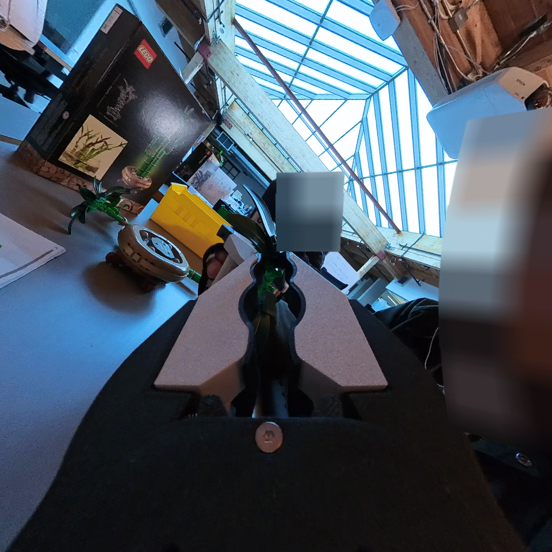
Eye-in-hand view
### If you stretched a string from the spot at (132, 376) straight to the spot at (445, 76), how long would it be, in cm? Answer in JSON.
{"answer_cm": 311.3}

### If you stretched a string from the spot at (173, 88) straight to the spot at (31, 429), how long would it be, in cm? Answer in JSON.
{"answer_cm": 48.9}

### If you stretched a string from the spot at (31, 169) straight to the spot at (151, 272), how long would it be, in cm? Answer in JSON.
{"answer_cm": 25.7}

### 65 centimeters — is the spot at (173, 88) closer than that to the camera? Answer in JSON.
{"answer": true}

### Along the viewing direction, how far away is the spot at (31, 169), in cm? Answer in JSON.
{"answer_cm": 34.3}

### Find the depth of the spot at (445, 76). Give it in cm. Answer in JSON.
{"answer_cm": 206.5}

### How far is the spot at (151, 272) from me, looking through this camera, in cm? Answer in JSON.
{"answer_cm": 29.6}

